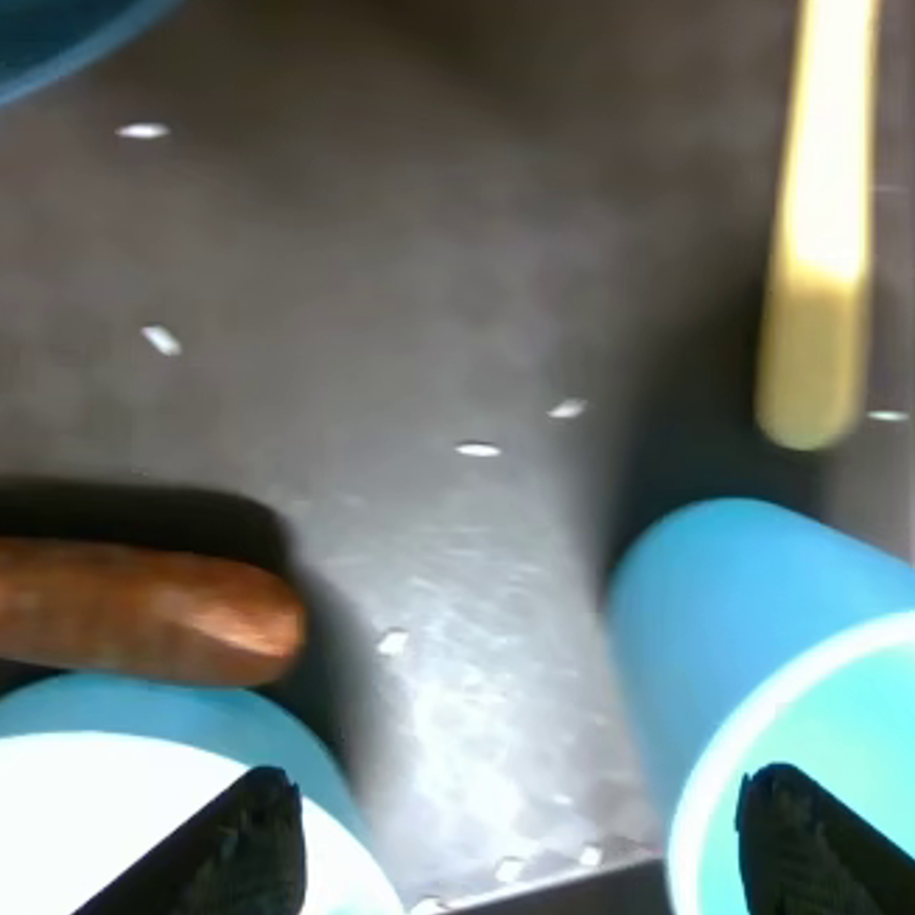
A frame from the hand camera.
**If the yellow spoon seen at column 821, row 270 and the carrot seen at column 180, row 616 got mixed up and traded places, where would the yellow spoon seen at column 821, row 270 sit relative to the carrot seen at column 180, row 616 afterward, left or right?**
left

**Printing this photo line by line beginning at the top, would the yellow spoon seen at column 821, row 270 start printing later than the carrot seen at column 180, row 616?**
no

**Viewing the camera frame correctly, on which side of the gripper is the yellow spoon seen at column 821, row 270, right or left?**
right

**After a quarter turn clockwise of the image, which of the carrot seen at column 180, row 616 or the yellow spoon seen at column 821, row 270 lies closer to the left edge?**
the carrot

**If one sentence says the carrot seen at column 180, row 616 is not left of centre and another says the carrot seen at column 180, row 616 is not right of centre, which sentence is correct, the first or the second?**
the second

